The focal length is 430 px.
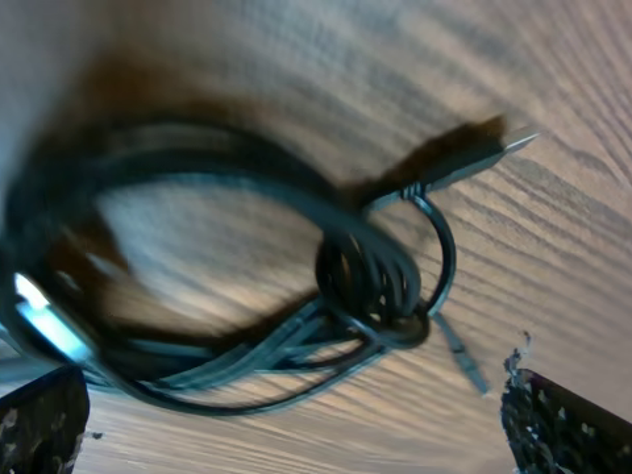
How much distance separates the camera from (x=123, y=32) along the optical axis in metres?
0.11

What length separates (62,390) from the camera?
3.27 inches

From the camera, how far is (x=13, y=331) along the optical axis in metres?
0.12

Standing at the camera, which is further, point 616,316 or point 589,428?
point 616,316

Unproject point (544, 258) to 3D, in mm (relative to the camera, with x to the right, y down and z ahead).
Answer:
(106, 10, 203)

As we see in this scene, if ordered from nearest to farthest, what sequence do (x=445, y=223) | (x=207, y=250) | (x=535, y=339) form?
(x=207, y=250)
(x=445, y=223)
(x=535, y=339)

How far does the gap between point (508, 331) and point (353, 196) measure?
0.13 metres

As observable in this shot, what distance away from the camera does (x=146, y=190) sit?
134 millimetres

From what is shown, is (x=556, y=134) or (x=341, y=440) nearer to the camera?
(x=556, y=134)

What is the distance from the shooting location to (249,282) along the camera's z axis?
0.16 meters

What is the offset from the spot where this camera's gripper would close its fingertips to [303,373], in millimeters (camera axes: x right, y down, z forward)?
(-1, 29, 103)

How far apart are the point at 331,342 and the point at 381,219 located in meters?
0.06

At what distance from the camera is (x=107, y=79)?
0.11 metres

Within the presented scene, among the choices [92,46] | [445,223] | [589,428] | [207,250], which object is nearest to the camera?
[589,428]

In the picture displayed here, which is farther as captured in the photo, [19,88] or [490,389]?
[490,389]

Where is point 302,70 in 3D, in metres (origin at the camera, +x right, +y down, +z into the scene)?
(-0.004, -0.050, 0.127)

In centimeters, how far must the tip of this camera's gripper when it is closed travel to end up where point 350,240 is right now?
6.9

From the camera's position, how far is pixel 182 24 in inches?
4.41

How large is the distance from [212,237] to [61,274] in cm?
5.2

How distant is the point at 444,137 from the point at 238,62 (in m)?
0.08

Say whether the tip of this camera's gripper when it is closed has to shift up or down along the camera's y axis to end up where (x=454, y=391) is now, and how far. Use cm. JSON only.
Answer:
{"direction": "down", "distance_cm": 5.4}

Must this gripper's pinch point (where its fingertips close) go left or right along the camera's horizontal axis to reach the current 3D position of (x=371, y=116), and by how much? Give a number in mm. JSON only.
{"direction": "right", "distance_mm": 23}

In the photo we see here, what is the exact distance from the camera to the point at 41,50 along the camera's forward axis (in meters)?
0.11

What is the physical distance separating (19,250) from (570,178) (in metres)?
0.21

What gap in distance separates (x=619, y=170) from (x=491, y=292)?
0.243 ft

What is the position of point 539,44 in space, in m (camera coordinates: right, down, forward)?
(0.074, -0.064, 0.144)

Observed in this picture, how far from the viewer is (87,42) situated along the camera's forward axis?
0.355ft
